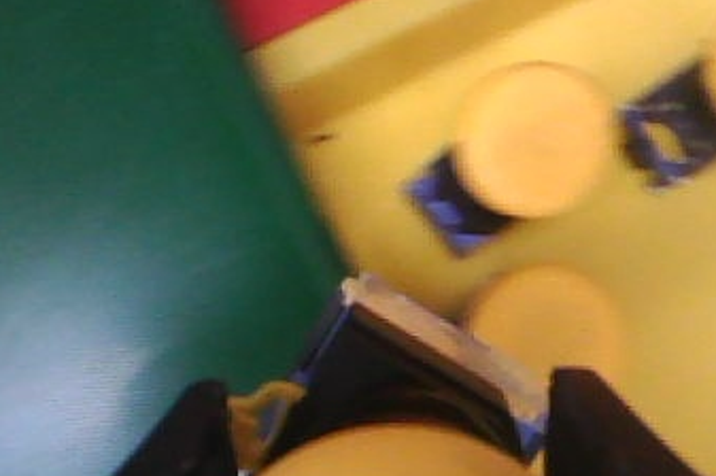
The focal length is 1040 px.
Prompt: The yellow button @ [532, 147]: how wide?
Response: 3.8 centimetres

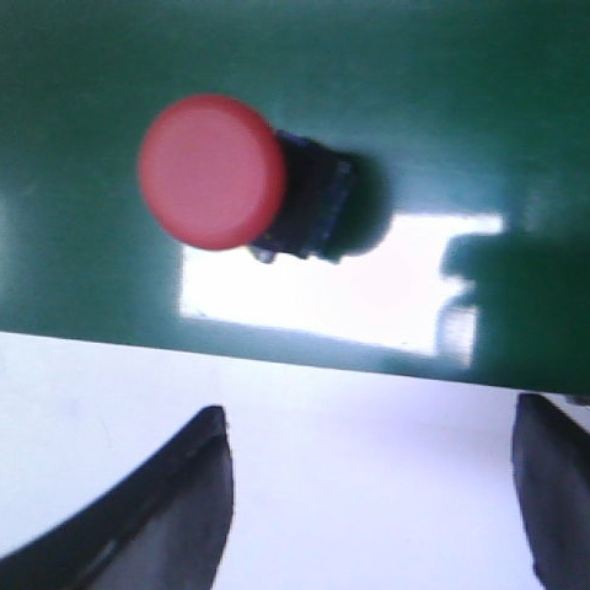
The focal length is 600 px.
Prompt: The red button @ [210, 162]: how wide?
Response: 3.9 centimetres

